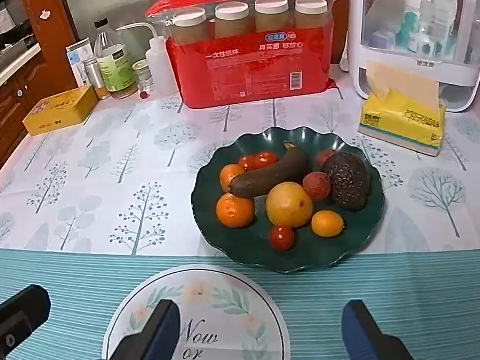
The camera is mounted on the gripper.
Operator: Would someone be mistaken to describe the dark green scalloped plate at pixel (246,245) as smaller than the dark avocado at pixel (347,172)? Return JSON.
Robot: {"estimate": "yes"}
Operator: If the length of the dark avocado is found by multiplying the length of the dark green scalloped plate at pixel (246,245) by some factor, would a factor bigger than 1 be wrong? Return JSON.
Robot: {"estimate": "yes"}
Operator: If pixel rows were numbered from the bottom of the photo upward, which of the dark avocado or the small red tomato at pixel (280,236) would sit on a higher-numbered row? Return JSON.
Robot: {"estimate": "the dark avocado"}
